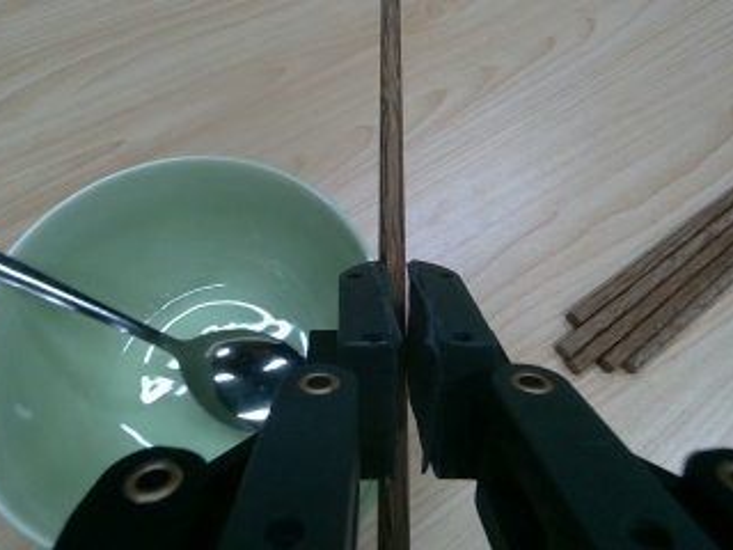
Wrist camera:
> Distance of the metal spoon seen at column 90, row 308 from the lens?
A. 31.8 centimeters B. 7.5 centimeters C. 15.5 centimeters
C
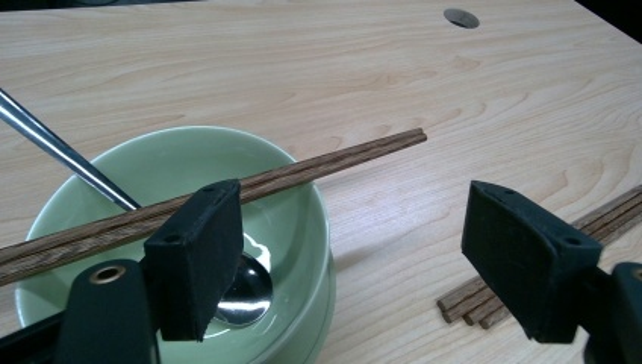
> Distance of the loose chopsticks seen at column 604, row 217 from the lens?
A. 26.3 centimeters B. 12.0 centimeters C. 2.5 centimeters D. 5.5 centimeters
A
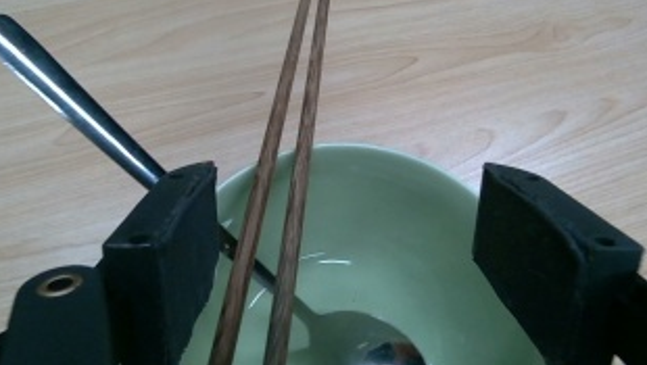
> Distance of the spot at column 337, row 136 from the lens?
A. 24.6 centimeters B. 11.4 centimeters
A
